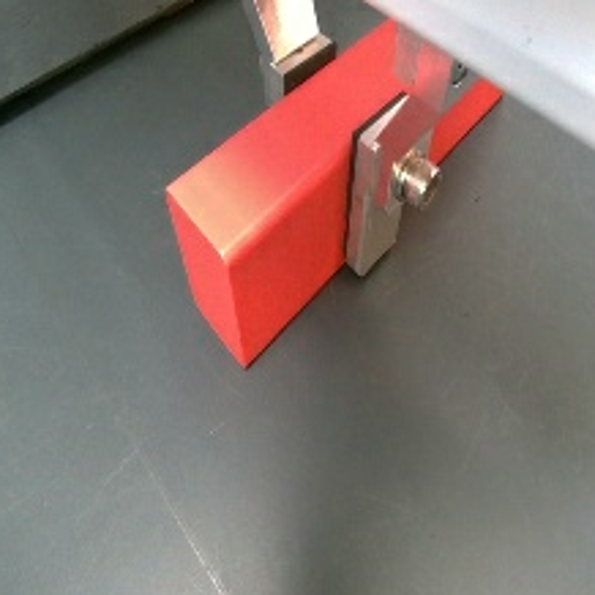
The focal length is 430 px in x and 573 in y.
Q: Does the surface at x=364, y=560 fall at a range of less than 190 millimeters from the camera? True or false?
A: true
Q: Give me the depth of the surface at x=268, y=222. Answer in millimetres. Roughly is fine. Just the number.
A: 114
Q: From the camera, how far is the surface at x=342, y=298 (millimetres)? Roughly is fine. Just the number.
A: 141
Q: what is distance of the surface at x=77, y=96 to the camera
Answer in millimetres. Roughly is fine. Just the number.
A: 190
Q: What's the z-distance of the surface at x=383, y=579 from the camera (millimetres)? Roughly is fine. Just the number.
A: 104
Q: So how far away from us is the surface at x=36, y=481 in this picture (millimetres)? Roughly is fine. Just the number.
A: 116
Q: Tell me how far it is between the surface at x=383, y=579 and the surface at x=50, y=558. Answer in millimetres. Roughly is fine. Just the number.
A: 83
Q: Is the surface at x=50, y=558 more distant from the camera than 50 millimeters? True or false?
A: true
